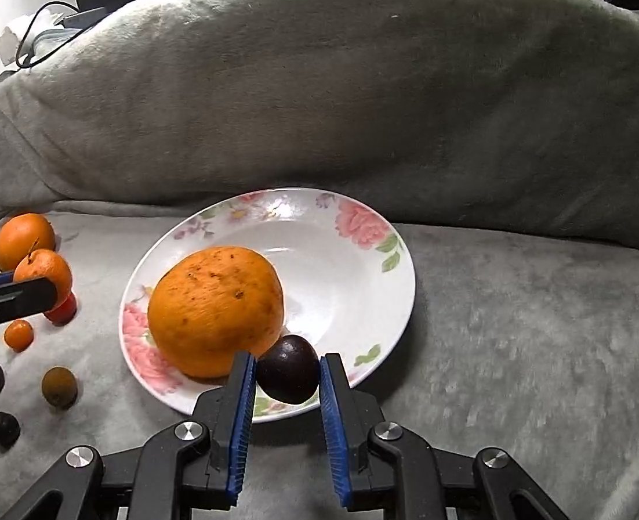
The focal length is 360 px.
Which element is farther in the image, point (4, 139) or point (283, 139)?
point (4, 139)

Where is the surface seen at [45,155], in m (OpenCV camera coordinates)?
(-0.307, -0.124, 0.305)

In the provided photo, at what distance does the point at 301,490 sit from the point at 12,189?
49.8 centimetres

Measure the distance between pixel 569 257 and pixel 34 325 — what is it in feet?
1.436

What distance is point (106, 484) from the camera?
56 mm

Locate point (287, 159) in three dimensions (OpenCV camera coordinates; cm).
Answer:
(-2.3, -7.5, 25.8)

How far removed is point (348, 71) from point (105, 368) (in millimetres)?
250

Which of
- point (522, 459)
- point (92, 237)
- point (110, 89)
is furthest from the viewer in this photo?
point (92, 237)

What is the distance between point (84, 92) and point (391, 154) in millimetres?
261

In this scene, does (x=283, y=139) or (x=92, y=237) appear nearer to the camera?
(x=283, y=139)

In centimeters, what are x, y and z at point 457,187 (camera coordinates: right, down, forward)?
(10.2, -5.3, 24.6)

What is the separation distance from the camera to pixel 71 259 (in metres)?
0.287

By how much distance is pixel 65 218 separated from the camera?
0.347 meters

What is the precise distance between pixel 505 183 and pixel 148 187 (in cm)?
30.7

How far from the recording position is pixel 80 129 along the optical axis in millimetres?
266

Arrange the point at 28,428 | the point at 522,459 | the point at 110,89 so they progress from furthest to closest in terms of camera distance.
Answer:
the point at 110,89 > the point at 28,428 > the point at 522,459

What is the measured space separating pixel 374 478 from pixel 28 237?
364mm

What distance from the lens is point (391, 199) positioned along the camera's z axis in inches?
10.50

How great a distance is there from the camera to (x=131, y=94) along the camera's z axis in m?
0.232

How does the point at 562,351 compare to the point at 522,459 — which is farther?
the point at 562,351

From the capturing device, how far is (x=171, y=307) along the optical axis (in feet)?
0.508

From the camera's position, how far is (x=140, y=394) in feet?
0.598

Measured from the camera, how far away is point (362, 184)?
0.266 m
